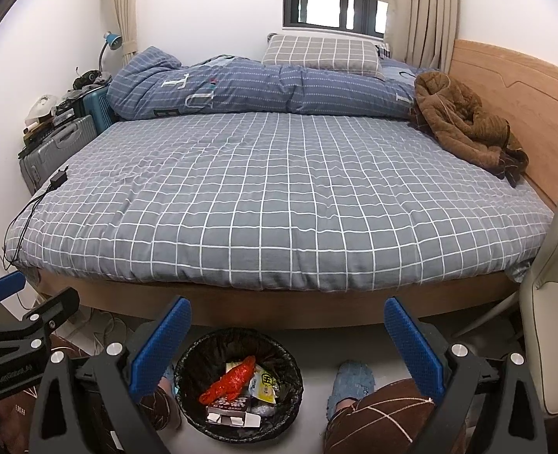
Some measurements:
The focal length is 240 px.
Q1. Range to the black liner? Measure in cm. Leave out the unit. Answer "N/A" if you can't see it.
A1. 49.6

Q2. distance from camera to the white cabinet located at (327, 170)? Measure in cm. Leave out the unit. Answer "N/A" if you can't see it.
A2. N/A

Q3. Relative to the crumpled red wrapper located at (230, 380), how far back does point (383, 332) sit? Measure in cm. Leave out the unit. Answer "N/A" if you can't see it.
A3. 22.8

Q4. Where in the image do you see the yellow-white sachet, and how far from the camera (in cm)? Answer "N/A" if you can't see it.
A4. (267, 384), 56.1 centimetres

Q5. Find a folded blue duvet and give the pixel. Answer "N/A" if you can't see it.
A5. (245, 88)

